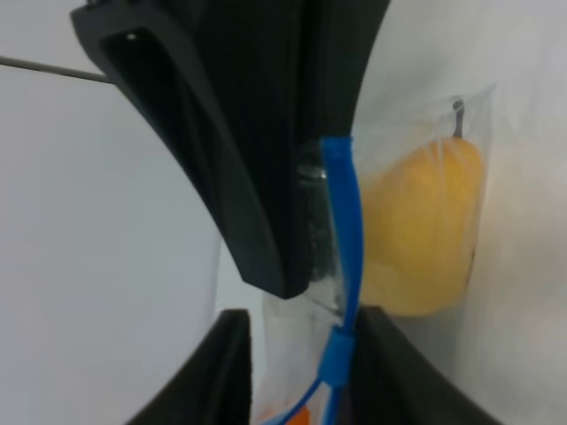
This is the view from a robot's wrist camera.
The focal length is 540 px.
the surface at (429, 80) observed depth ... 33 cm
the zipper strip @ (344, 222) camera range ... 11 cm
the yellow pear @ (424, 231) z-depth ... 24 cm
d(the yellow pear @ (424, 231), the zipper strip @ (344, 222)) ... 14 cm
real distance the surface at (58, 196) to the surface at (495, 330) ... 41 cm
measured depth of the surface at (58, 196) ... 52 cm
